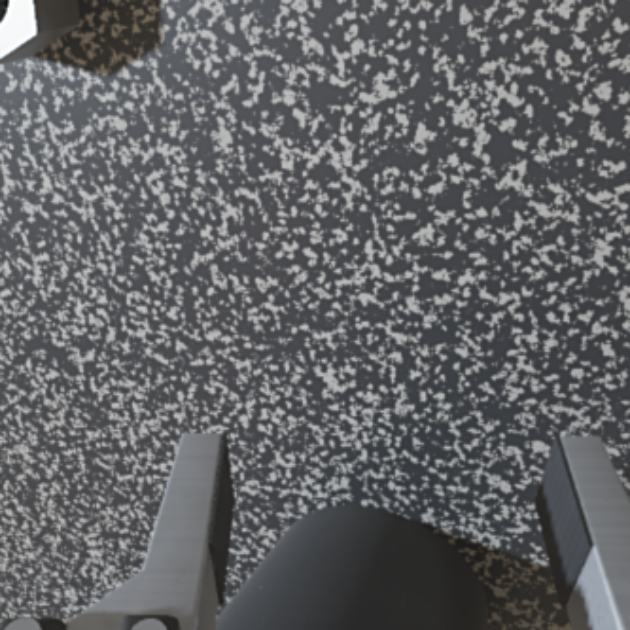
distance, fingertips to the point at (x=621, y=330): 2.1 in.
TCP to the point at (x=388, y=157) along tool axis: 1.9 in.
